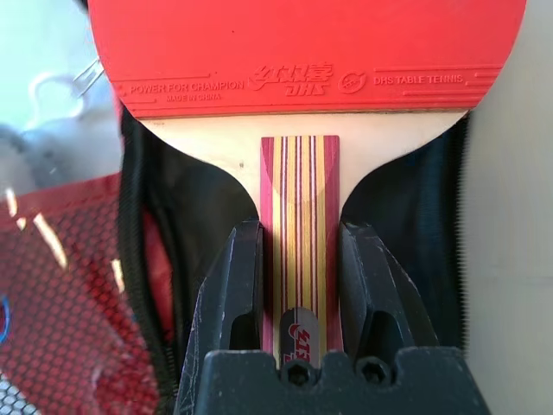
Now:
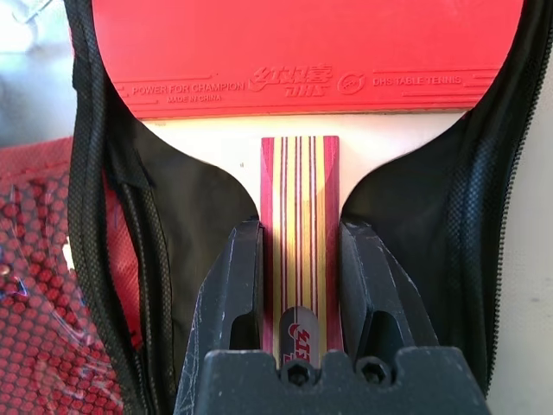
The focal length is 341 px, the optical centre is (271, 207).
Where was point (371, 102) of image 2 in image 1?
moved
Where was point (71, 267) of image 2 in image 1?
[119, 275]
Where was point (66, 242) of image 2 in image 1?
[115, 255]
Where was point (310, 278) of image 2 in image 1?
moved
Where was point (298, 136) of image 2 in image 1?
moved
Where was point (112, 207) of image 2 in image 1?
[150, 226]
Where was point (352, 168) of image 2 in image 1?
moved
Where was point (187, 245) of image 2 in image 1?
[211, 253]
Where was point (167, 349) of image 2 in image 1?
hidden
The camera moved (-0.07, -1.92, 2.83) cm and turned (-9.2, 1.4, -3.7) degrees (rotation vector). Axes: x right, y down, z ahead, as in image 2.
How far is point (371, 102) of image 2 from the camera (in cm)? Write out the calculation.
Match in image 1: it moved, so can't triangulate
Depth ≈ 10.6 cm
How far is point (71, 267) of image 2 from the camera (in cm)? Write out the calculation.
Match in image 1: (119, 275)
Lens distortion: small
Corrected for the turn = (119, 275) rotated by (9.2, -1.4, 3.7) degrees = (109, 210)
Shift in y = 210 − 267 = -57 px
Pixels from centre = 210 − 207 = 3 px
Depth = (focal length × move down − pixels from centre × move ahead) ÷ shift = (341 × (-1.92) − 3 × 2.83) ÷ (-57) = (-654.72 − 8.49) ÷ (-57) = -663.21 ÷ (-57) = 11.6 cm
